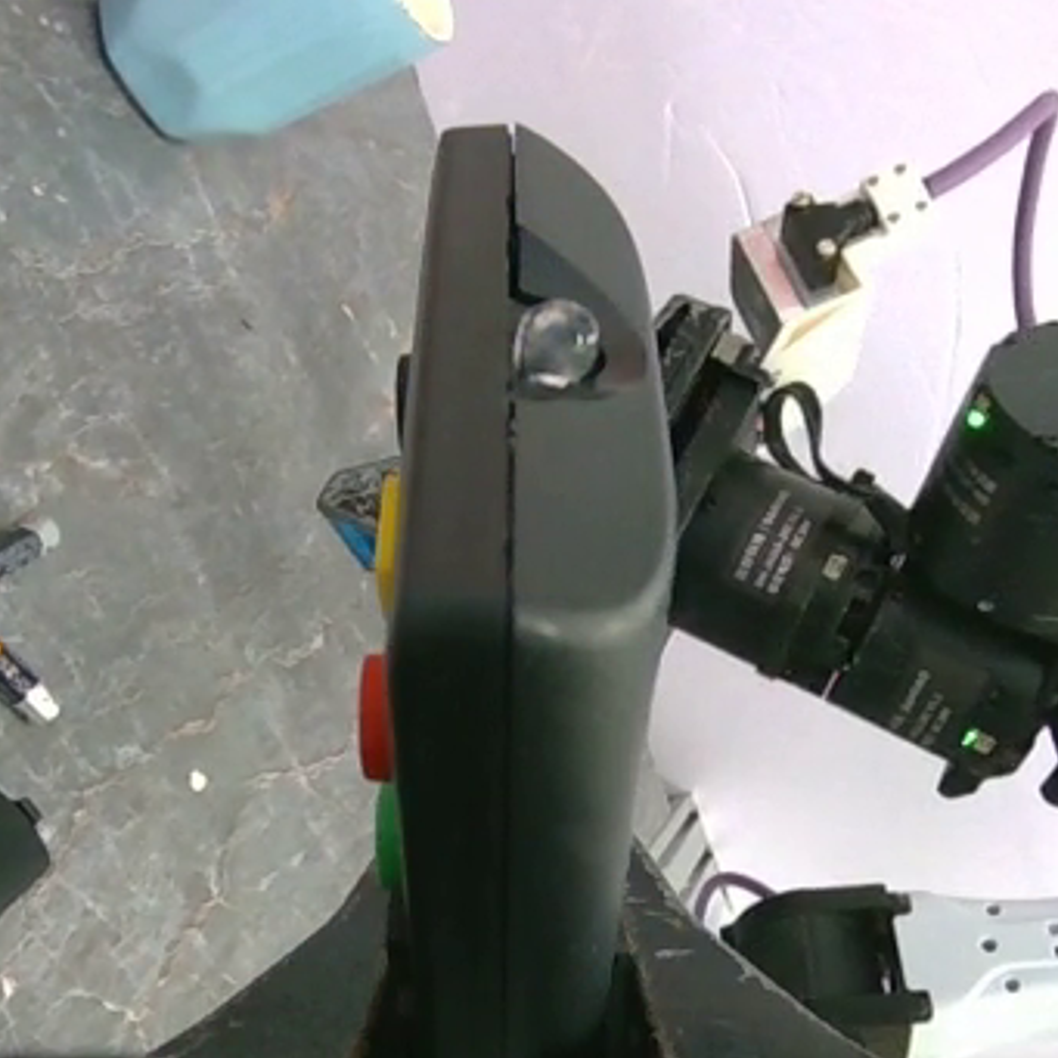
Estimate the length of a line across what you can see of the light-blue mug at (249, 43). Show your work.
True span ~ 12.2 cm
Opposite edges: (103, 43), (445, 43)
Apparent span = 445 - 103 = 342 px
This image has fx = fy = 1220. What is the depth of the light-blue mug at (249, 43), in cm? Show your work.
Depth = focal length * true span / apparent span = 1220 * 12.2 / 342 = 43.5 cm
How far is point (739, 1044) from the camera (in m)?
0.077
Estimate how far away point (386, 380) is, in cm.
59.0
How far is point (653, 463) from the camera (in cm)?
6.5
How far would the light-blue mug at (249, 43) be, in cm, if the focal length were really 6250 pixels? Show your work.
Depth = focal length * true span / apparent span = 6250 * 12.2 / 342 = 223.0 cm
